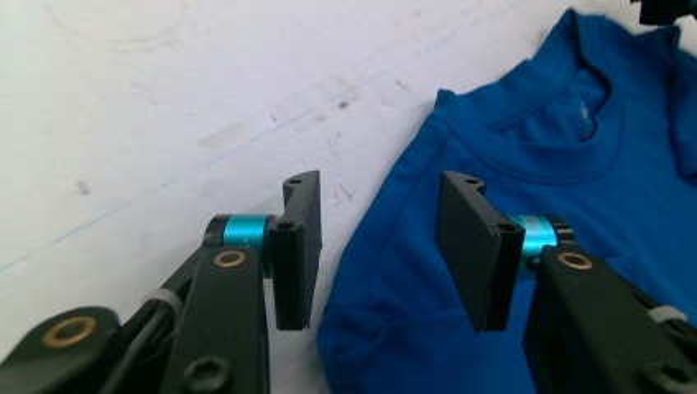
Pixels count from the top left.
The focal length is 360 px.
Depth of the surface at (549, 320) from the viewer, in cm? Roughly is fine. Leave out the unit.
6
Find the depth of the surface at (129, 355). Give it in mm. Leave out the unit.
53
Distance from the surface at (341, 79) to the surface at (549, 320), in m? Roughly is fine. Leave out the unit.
0.12
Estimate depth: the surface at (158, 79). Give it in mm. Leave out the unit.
133
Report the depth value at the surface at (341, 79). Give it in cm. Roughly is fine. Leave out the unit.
16
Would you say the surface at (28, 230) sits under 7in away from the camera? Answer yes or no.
yes
